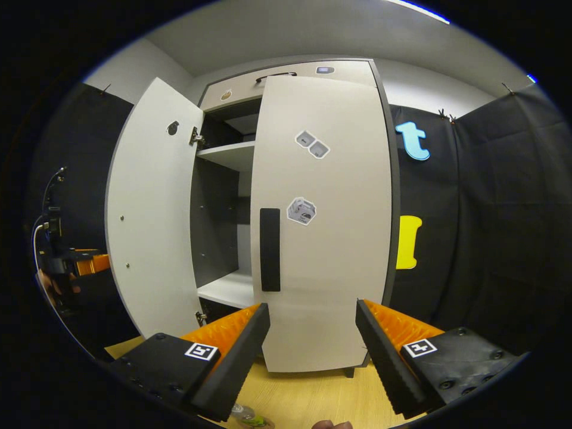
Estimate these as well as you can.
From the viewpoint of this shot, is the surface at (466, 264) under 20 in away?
No
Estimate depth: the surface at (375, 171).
I'd estimate 318 mm.
